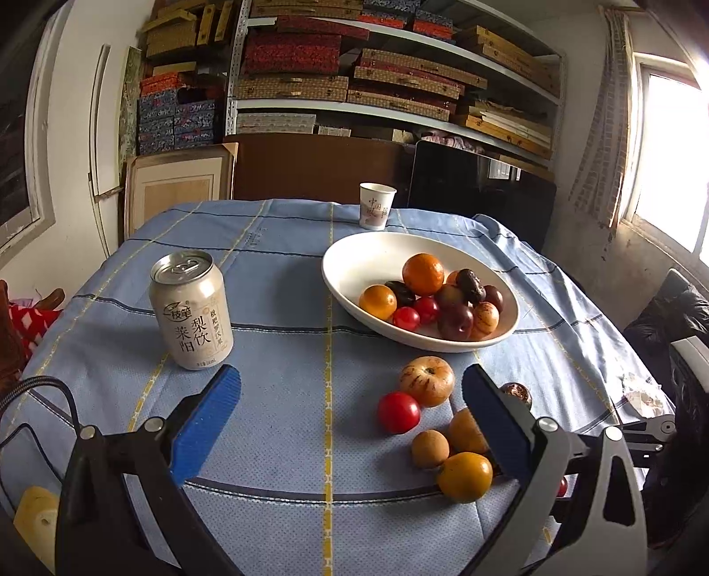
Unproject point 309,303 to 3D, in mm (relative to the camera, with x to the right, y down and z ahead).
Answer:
(-47, 13, 310)

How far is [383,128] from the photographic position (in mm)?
1219

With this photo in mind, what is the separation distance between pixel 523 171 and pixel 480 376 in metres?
1.597

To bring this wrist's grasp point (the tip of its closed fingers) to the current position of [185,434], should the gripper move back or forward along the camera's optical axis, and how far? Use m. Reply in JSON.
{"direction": "back", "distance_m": 0.069}

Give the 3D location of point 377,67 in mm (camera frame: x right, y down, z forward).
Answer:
(131, -1084, 981)

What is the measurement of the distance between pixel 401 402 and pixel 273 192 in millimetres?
1264

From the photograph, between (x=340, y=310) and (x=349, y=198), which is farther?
(x=349, y=198)

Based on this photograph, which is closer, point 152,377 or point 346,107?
point 152,377

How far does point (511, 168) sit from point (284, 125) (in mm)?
1208

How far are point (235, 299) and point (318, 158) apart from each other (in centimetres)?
110.7

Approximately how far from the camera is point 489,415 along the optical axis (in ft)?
0.269

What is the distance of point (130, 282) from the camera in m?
0.280

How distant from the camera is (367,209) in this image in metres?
0.512

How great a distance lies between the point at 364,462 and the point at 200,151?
1422 millimetres

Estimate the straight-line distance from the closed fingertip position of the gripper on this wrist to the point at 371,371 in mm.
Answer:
114

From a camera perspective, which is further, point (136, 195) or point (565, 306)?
point (136, 195)

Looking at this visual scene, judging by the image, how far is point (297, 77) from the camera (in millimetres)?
958

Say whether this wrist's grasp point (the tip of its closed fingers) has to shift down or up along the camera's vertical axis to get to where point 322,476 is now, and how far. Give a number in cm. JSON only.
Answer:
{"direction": "down", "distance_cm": 9.0}

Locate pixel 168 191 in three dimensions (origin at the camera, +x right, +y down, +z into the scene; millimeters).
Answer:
(-905, -499, 1065)

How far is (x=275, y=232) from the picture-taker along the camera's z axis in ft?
1.535

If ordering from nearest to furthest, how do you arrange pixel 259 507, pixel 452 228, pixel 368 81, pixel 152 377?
pixel 259 507
pixel 152 377
pixel 452 228
pixel 368 81

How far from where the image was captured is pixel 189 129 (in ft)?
3.491

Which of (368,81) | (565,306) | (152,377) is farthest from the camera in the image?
(368,81)

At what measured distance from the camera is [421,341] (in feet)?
0.750

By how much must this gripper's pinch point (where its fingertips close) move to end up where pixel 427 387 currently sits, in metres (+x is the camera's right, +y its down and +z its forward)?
(0.058, 0.037, 0.061)

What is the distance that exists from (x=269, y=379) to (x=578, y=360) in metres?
0.376

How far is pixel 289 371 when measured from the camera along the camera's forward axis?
0.227m
